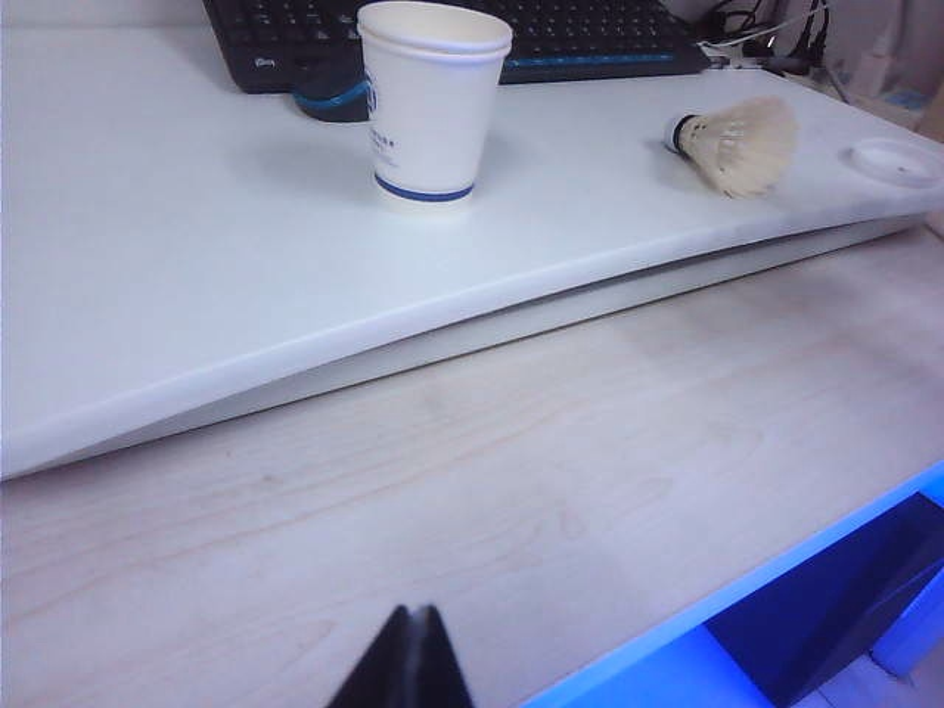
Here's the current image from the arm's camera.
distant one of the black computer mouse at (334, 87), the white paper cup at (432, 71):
the black computer mouse
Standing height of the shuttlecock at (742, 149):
4.6 cm
